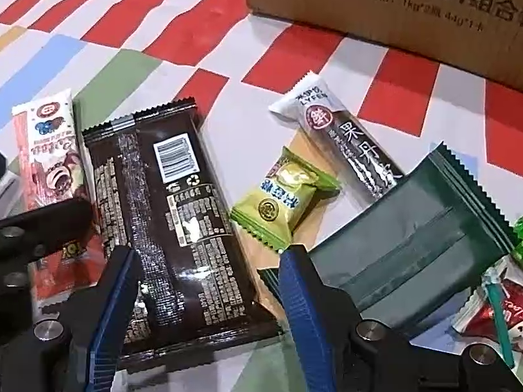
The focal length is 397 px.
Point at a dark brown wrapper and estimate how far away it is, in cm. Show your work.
Position in the image: (177, 220)
Endpoints: (107, 243), (228, 217)
Span in the image = √((228 - 107)² + (243 - 217)²) = 124 px
Real span ≈ 5.1 cm
Distance from the camera = focal length × real span / span in the image = 397 × 5.1 / 124 = 16.3 cm
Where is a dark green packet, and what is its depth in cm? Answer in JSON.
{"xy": [415, 240], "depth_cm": 12.6}
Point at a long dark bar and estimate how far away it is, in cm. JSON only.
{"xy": [345, 143], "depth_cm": 17.0}
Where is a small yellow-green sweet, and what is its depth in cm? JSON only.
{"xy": [283, 198], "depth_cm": 16.0}
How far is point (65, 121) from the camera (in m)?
0.21
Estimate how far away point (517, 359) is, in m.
0.11
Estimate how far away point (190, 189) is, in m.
0.17
